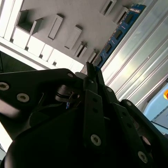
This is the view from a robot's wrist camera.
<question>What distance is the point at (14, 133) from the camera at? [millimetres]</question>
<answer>68 millimetres</answer>
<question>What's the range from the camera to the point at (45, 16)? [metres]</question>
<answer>0.302 metres</answer>
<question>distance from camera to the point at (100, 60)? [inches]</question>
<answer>6.3 inches</answer>
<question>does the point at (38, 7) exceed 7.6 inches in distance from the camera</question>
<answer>yes</answer>
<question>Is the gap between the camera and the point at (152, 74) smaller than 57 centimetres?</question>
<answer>yes</answer>
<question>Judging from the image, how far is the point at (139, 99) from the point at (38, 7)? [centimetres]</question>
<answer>36.5 centimetres</answer>
